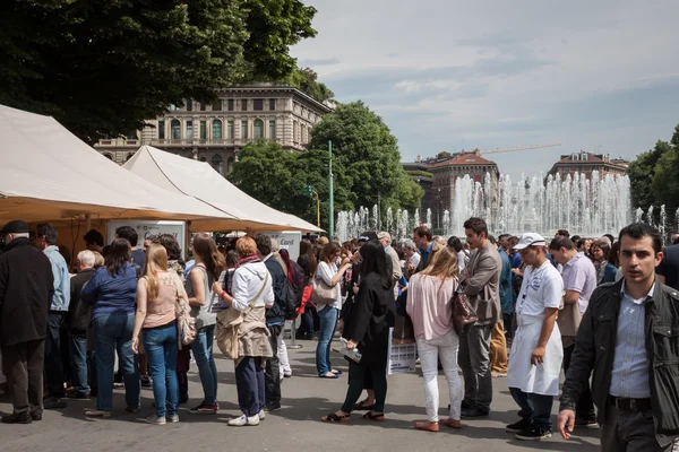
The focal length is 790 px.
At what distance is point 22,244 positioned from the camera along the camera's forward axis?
26.0 feet

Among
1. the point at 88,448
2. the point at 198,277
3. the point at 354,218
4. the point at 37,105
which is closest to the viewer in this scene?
the point at 88,448

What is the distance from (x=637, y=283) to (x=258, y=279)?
4.52m

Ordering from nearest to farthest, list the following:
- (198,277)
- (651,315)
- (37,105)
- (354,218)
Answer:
(651,315) < (198,277) < (37,105) < (354,218)

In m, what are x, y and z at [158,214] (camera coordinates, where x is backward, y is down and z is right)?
(-12.59, -0.19, -2.89)

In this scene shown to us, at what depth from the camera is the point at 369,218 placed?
70.4 meters

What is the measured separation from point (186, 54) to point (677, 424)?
15106 millimetres

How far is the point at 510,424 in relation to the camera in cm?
771

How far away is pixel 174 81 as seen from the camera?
18469 mm

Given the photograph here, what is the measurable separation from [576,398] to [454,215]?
69813 mm

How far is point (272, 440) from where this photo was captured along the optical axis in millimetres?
7262

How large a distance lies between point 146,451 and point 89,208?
5.24 m

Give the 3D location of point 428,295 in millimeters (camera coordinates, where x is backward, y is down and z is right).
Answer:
(-7555, 668, 853)

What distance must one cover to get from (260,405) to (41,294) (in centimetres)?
249

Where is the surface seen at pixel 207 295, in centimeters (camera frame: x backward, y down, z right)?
(-870, 77, -146)

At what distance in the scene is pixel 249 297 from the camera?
7848 mm

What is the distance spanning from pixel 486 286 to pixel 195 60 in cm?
1123

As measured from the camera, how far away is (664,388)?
12.7 ft

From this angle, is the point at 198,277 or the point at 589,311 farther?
the point at 198,277

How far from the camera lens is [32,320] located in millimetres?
7770

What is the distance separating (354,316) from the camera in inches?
307

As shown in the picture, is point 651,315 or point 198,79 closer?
point 651,315

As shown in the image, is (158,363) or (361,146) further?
(361,146)
